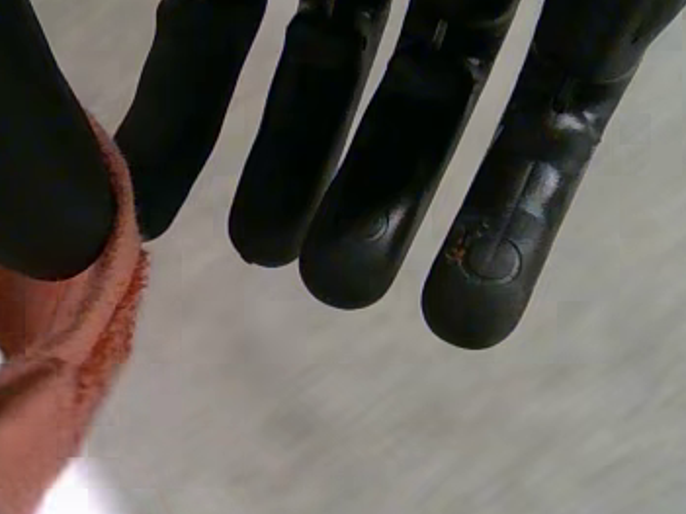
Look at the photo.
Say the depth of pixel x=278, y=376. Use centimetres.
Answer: About 58 centimetres
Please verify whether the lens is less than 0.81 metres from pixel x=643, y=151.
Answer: Yes
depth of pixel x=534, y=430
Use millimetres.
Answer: About 581 millimetres
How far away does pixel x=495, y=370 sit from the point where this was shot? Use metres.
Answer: About 0.58 metres
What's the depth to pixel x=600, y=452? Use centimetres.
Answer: About 58 centimetres
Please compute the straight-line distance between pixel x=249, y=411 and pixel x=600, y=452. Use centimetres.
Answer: About 26 centimetres
